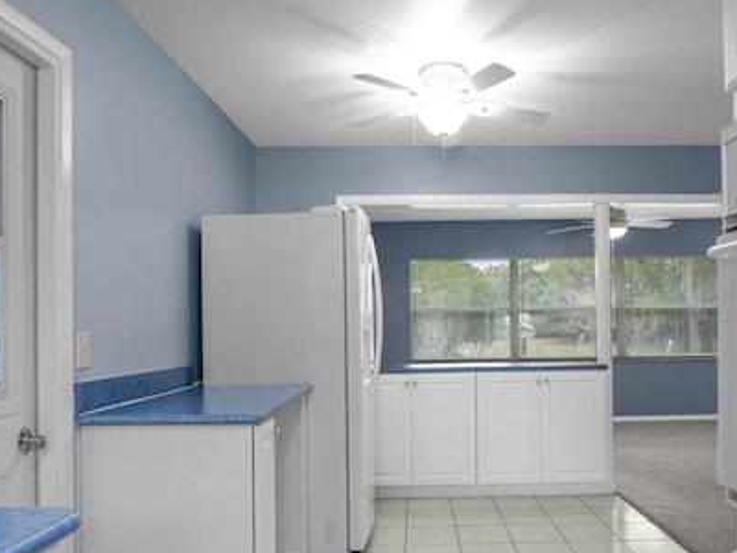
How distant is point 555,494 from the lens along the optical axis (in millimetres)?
4247

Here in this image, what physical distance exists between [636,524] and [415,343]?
408 centimetres

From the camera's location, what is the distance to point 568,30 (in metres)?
2.80

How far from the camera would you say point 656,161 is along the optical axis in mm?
4530

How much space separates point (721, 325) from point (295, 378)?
2208mm

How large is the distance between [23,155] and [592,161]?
12.2 ft

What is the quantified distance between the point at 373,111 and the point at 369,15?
114 centimetres

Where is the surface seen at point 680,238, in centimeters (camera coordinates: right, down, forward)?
(379, -45, 743)

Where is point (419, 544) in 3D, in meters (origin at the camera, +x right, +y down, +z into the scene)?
(0.29, 1.51, 3.39)

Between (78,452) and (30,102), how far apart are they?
3.82 ft

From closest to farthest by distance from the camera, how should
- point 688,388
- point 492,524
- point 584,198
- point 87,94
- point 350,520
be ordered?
point 87,94
point 350,520
point 492,524
point 584,198
point 688,388

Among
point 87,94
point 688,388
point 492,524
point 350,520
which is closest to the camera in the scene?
point 87,94

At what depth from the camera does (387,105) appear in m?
3.70

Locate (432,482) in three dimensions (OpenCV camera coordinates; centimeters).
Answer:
(45, 146, 430)

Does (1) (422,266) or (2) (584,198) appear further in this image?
(1) (422,266)

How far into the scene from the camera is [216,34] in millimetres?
2858

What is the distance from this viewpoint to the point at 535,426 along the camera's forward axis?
4.28 m

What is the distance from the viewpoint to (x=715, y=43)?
2923mm

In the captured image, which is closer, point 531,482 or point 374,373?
point 374,373

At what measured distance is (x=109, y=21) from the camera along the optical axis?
2.53m

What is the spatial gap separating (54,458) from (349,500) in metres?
1.56

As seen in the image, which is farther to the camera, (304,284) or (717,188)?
(717,188)

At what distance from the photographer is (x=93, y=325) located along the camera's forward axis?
227 centimetres
